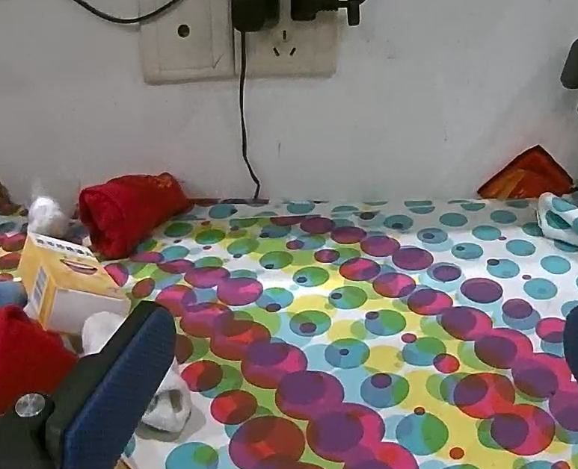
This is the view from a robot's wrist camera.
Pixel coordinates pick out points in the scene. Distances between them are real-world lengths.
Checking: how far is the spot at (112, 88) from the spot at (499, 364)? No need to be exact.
38cm.

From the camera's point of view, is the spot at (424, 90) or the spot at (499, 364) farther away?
The spot at (424, 90).

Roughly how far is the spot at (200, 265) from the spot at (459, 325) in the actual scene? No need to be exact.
19cm.

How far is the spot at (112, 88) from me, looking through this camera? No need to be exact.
39cm.

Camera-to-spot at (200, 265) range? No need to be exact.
34cm.

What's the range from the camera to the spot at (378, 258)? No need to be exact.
33cm.

